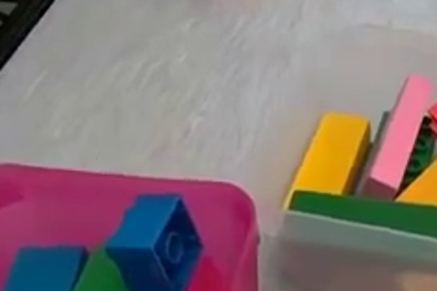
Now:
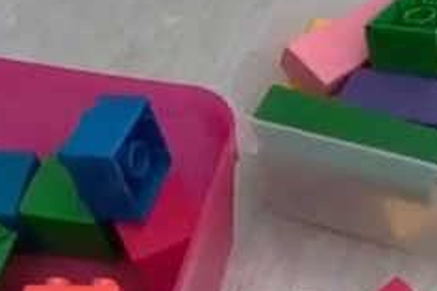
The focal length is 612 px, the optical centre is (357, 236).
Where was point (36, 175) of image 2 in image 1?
[85, 266]
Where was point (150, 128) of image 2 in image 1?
[183, 220]
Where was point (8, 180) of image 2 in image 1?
[62, 272]
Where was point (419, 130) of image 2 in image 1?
[417, 207]
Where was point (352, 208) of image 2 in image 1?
[364, 279]
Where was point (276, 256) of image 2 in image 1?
out of view
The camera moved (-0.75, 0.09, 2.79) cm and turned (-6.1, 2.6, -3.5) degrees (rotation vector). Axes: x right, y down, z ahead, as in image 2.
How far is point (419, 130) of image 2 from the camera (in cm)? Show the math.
Same point in image 1: (417, 207)
Lens distortion: small
With the camera's turn undone = (417, 207) rotated by (6.1, -2.6, 3.5) degrees = (393, 144)
Disparity in x = 393 - 419 = -26 px
Pixels from centre = 393 - 357 = 36 px
Depth = (focal length * move right - pixels from centre * move ahead) / disparity = (612 * (-0.75) - 36 * 2.79) / (-26) = (-459 - 100.44) / (-26) = -559.44 / (-26) = 21.5 cm
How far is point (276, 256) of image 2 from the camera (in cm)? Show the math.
Same point in image 1: out of view, so can't triangulate
Estimated depth: about 25.4 cm
